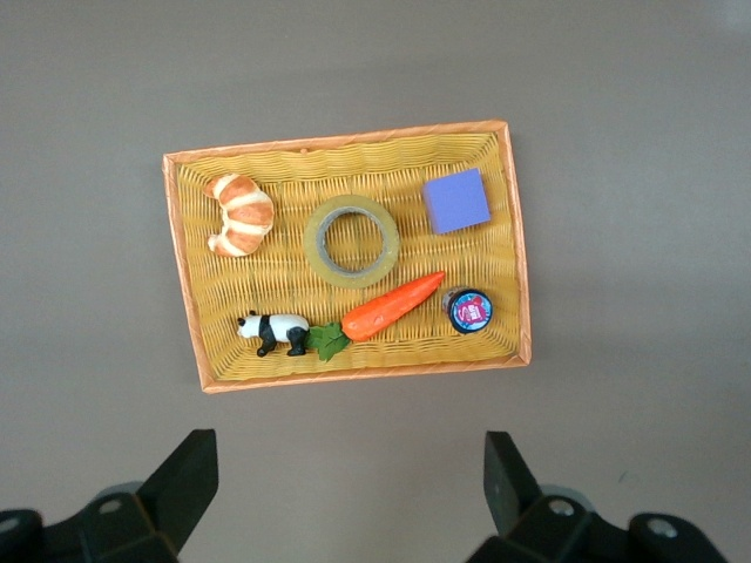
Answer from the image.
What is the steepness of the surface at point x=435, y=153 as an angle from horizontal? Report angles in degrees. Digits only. 65
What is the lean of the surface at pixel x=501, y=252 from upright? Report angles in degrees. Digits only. 25
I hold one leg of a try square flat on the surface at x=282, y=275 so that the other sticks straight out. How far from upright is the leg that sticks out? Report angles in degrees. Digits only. 1
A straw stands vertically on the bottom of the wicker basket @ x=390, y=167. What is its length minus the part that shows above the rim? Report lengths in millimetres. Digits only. 62
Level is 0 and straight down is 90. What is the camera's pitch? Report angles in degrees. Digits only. 85
